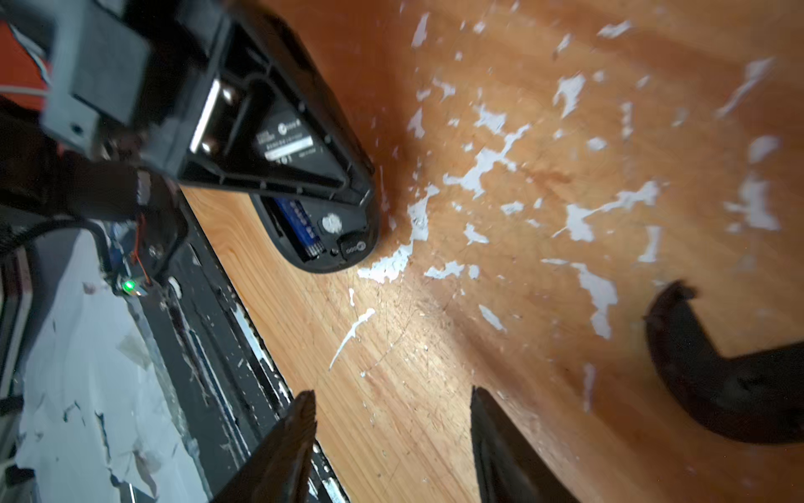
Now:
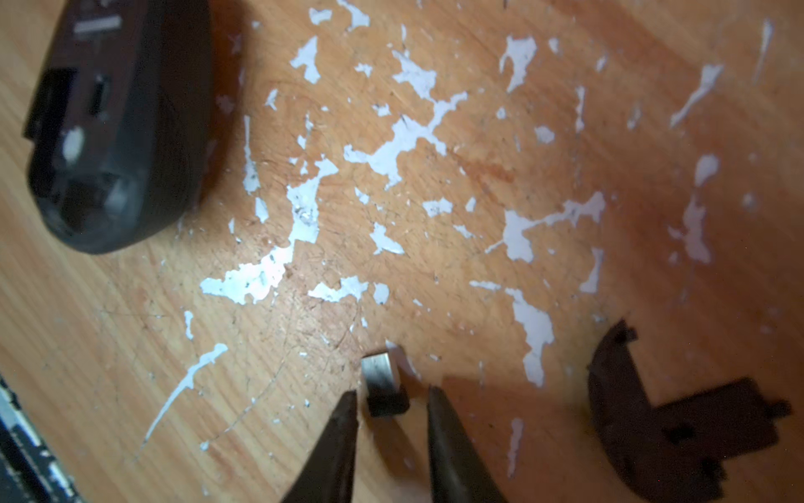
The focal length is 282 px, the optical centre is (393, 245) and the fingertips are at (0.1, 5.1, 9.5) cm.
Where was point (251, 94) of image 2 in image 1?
[383, 151]
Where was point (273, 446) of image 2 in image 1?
[405, 376]
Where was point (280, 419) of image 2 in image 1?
[409, 358]
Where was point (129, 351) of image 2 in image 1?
[319, 314]
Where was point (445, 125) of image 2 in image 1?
[514, 149]
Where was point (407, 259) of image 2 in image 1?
[491, 246]
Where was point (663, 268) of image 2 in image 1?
[723, 238]
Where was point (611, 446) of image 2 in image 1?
[676, 386]
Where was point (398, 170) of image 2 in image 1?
[481, 186]
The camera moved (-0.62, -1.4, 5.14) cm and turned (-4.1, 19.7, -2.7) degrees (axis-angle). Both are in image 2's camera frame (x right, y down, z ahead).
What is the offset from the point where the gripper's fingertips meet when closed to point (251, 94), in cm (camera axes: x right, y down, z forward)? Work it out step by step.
Match in image 1: (383, 151)
Lens distortion: small
Corrected for the turn = (383, 151) rotated by (4.1, -19.7, 2.7) degrees = (284, 117)
Disparity in x = 284 - 251 = 33 px
Pixels from centre = 284 - 393 = -109 px
Depth = (focal length · move right - pixels from centre · move ahead) / disparity = (282 · (-0.62) - (-109) · 5.14) / 33 = (-174.84 - (-560.26)) / 33 = 385.42 / 33 = 11.7 cm
Right of the camera ≈ -5.9 cm
Down from the camera ≈ -5.8 cm
From the fingertips = (right, down, depth) - fingertips = (-5.9, -5.8, 11.7) - (0.1, 5.1, 9.5) = (-6.0, -10.9, 2.2) cm
Between the fingers? no
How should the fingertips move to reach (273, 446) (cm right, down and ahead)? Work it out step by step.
Match in image 1: (405, 376)
Lens distortion: small
Corrected for the turn = (405, 376) rotated by (4.1, -19.7, 2.7) degrees = (301, 356)
Disparity in y = 356 - 446 = -90 px
Pixels from centre = 356 - 245 = 111 px
Depth = (focal length · move down - pixels from centre · move ahead) / disparity = (282 · (-1.4) - 111 · 5.14) / (-90) = (-394.8 - 570.54) / (-90) = -965.34 / (-90) = 10.7 cm
Right of the camera ≈ -4.6 cm
Down from the camera ≈ 7.1 cm
From the fingertips = (right, down, depth) - fingertips = (-4.6, 7.1, 10.7) - (0.1, 5.1, 9.5) = (-4.7, 2.0, 1.2) cm
Between the fingers? no
